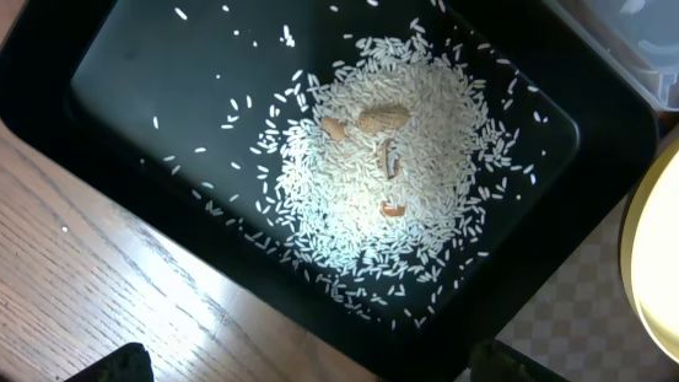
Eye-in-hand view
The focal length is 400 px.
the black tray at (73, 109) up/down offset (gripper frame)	up: 3.2 cm
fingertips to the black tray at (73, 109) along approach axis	14.7 cm
